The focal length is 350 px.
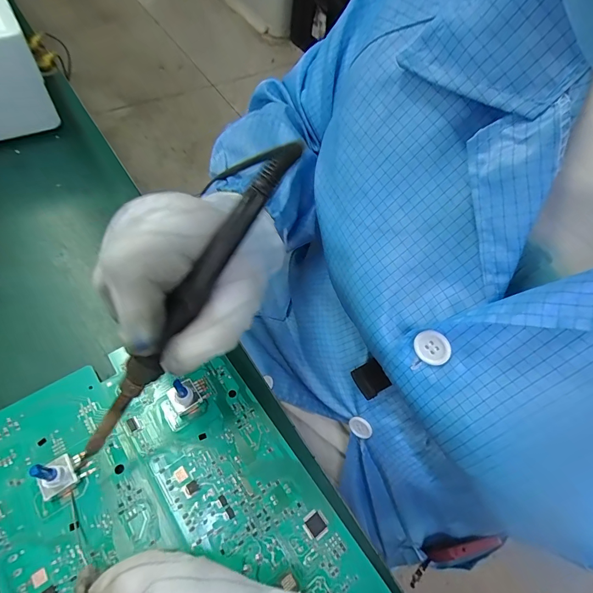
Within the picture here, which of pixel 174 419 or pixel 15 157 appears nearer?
pixel 174 419

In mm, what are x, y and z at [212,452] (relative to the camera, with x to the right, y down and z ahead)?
(-55, 102, 229)

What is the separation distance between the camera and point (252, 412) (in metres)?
0.245

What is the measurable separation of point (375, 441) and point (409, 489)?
0.057 m

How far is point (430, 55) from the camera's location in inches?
6.86

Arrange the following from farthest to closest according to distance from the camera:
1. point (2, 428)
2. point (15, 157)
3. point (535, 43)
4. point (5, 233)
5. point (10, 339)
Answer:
1. point (15, 157)
2. point (5, 233)
3. point (10, 339)
4. point (2, 428)
5. point (535, 43)

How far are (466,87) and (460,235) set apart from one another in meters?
0.071

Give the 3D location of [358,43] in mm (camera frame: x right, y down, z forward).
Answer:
(45, -183, 253)

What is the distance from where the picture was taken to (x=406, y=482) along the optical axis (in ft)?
0.959

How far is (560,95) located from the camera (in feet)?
0.493

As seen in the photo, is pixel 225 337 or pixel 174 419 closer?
pixel 225 337

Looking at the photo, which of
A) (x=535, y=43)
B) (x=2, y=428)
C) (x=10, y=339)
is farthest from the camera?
(x=10, y=339)

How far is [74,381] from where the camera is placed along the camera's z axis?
0.246 meters

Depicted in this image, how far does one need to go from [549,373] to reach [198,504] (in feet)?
0.667

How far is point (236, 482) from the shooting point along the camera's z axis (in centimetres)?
22.0

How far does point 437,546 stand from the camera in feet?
1.213

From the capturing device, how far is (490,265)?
0.175m

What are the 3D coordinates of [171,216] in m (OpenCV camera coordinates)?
(-0.057, -0.037, 0.160)

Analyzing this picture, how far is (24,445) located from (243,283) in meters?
0.179

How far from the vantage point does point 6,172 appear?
0.345 meters

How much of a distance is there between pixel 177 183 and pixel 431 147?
1373 mm

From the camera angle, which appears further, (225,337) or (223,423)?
(223,423)
